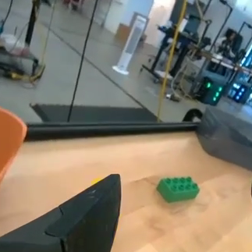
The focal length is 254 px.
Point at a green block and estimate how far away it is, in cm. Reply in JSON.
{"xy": [179, 188], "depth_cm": 38.1}
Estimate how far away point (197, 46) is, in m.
4.08
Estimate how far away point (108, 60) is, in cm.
427.3
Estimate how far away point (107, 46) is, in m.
5.07
